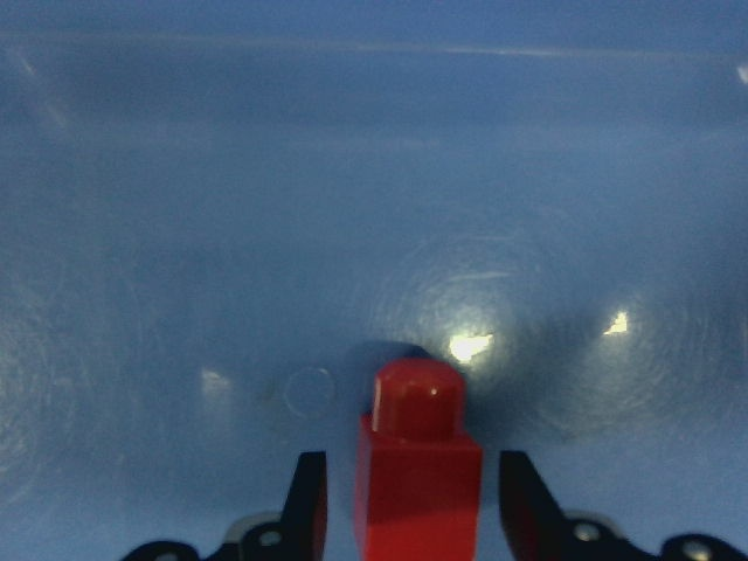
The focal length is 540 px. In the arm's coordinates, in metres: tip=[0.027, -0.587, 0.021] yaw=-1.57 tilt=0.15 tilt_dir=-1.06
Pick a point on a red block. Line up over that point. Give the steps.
Red block: pixel (418, 468)
Where the gripper would land: (419, 477)
Offset right in the image ≈ -0.003 m
Offset up in the image ≈ 0.009 m
Image right, in the arm's axes = (cos(yaw), sin(yaw)) = (cos(-1.57), sin(-1.57)) = (0.001, -1.000)
Image up, in the arm's axes = (-sin(yaw), cos(yaw)) = (1.000, 0.001)
Move = offset right * image right + offset up * image up = -0.003 * (0.001, -1.000) + 0.009 * (1.000, 0.001) = (0.009, 0.003) m
Goal = tip + move = (0.027, -0.587) + (0.009, 0.003) = (0.036, -0.584) m
Distance to move = sqrt(0.009^2 + 0.003^2) = 0.009 m
Lined up before moving (within 0.02 m)? 0.009 < 0.02, so yes
